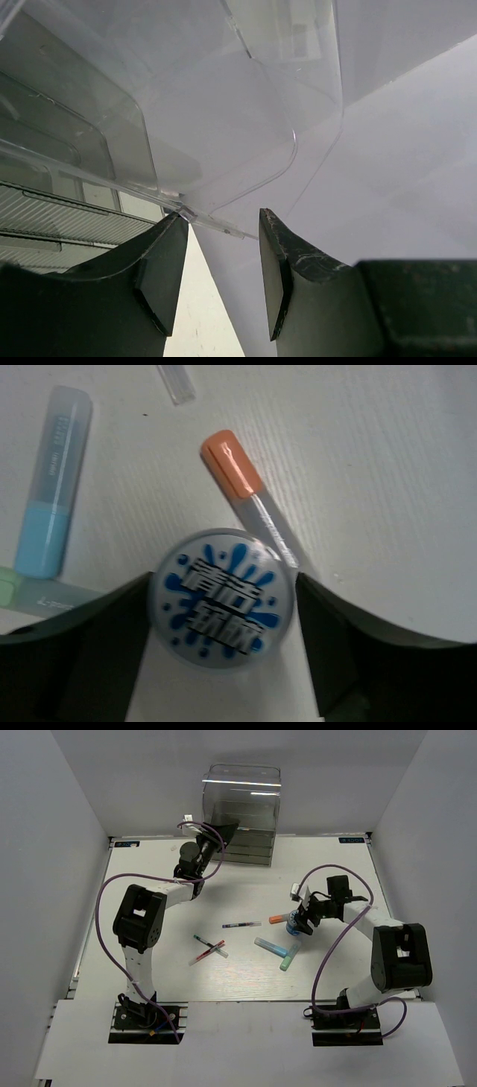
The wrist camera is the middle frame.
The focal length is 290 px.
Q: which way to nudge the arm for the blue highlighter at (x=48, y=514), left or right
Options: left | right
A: left
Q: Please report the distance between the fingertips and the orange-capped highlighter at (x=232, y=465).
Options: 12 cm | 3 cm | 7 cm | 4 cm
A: 7 cm
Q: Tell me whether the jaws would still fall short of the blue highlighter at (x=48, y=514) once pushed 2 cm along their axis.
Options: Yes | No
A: Yes
